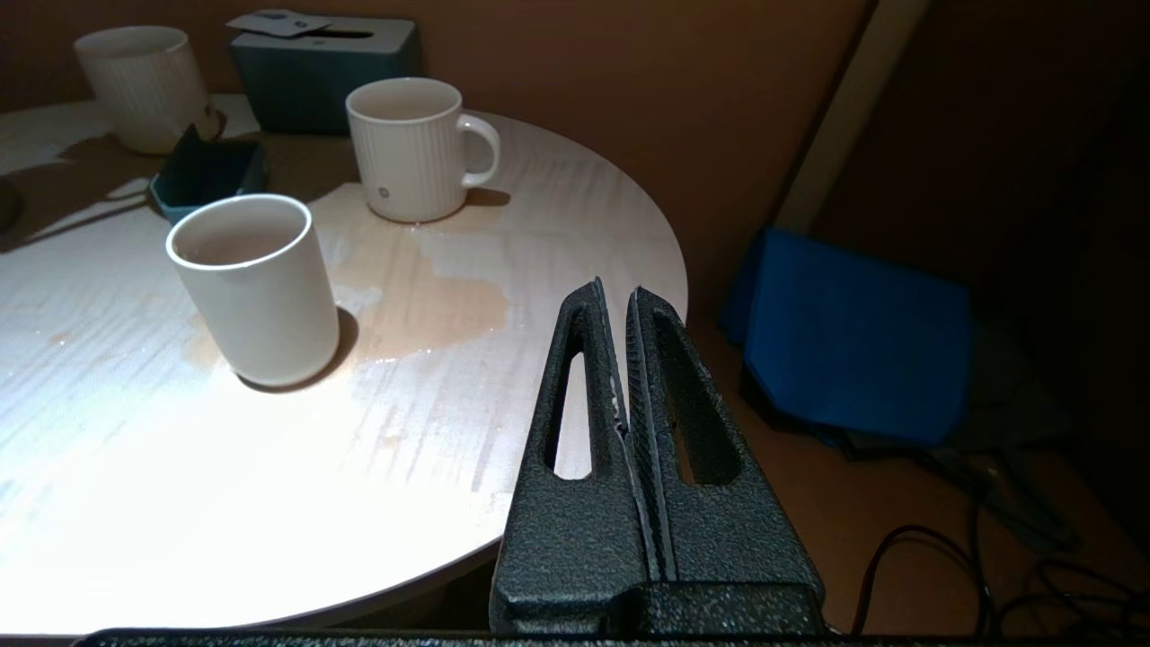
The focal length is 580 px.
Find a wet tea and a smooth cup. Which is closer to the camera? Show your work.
Wet tea: pixel (441, 314), depth ~ 42.1 cm
Smooth cup: pixel (257, 288), depth ~ 30.4 cm
Comparison: 30.4 < 42.1
Closer to the camera: smooth cup
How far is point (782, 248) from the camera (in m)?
0.74
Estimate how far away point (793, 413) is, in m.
0.68
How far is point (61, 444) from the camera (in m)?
0.32
